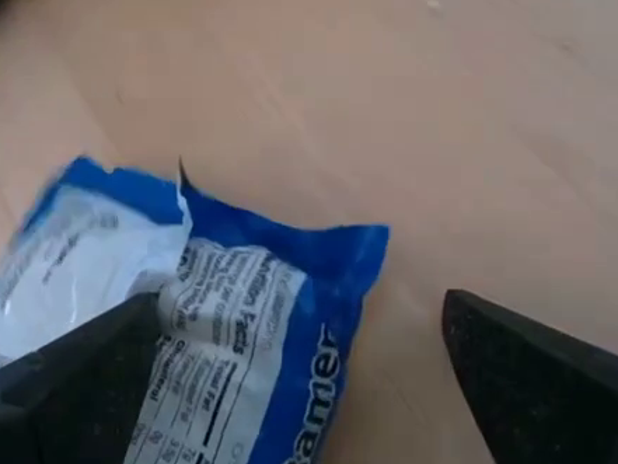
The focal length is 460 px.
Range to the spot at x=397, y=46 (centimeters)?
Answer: 14.4 centimeters
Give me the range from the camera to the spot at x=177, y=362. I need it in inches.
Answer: 3.8 inches
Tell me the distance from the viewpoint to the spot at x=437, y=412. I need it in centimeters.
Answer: 11.5 centimeters
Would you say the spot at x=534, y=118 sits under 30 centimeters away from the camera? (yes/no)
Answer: Yes
